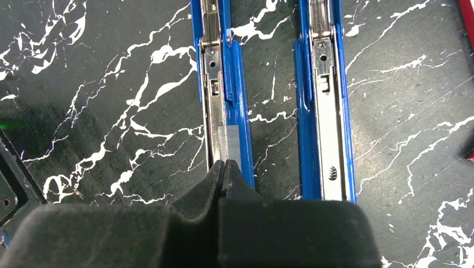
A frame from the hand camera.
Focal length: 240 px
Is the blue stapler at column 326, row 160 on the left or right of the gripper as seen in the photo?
Right.
